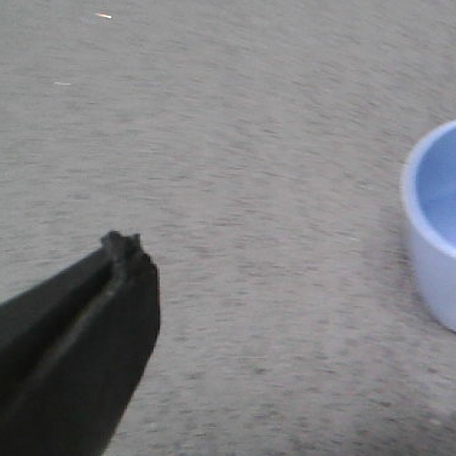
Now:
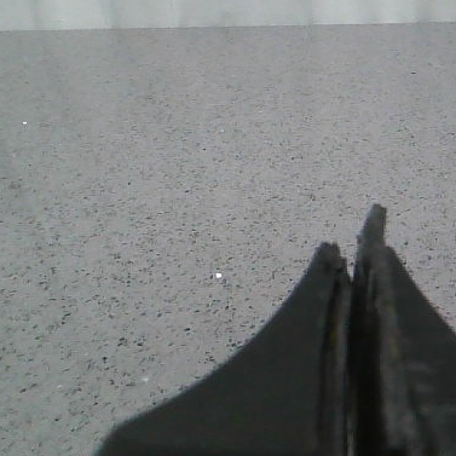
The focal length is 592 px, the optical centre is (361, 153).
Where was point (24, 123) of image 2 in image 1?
out of view
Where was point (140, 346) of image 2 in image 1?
out of view
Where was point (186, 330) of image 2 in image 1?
out of view
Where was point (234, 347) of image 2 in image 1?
out of view
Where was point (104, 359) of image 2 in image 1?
out of view
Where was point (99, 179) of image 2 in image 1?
out of view
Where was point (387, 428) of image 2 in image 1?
on the gripper
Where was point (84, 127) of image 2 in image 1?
out of view
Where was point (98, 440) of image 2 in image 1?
out of view
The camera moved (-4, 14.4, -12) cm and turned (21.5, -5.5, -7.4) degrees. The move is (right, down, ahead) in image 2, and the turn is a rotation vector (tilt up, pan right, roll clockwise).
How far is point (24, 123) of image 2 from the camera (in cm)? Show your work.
Same point in image 1: out of view, so can't triangulate
Depth ≈ 55.6 cm
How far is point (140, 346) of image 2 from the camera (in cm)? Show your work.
Same point in image 1: out of view, so can't triangulate
Depth ≈ 31.7 cm
